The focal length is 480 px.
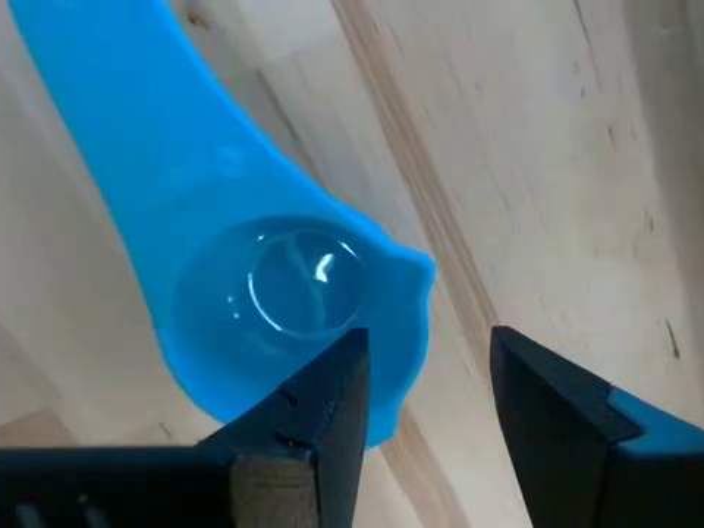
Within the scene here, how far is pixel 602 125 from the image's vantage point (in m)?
0.13

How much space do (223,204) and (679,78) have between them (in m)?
0.13

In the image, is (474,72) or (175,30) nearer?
(175,30)

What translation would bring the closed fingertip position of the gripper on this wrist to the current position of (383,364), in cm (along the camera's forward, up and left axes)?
(1.7, -0.7, 1.1)

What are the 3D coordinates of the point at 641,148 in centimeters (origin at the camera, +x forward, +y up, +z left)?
(13.4, 3.4, -8.6)

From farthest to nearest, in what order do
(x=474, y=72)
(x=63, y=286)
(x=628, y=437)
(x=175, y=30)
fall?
1. (x=63, y=286)
2. (x=474, y=72)
3. (x=175, y=30)
4. (x=628, y=437)

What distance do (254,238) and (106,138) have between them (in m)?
0.04

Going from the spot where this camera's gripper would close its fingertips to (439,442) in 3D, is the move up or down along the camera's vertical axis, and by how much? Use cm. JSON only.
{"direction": "down", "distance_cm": 4.7}

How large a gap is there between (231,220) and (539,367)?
0.237ft

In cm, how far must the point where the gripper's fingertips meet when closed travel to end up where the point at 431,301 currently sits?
4.6

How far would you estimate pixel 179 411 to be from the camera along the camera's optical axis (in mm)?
170

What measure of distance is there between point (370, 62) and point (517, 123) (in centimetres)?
4.5

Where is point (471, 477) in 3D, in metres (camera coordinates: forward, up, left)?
(0.178, -0.082, -0.046)

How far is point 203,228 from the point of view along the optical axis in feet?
0.36

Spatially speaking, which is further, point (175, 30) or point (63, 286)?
point (63, 286)

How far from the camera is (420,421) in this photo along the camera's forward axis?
16.9 cm

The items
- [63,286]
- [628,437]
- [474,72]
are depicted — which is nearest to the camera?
[628,437]

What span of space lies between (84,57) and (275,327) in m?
0.08

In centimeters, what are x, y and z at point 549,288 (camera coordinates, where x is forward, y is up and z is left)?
(15.0, -0.8, -6.4)

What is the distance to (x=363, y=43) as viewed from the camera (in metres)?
0.13

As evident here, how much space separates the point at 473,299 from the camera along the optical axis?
0.15 meters

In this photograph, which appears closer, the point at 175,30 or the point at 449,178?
the point at 175,30

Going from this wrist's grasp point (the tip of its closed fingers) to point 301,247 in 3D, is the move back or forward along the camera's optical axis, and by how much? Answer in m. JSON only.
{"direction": "forward", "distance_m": 0.029}

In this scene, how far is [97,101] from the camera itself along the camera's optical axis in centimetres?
10.7

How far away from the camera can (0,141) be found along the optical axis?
5.48 inches

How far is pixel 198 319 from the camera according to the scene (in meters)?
0.12
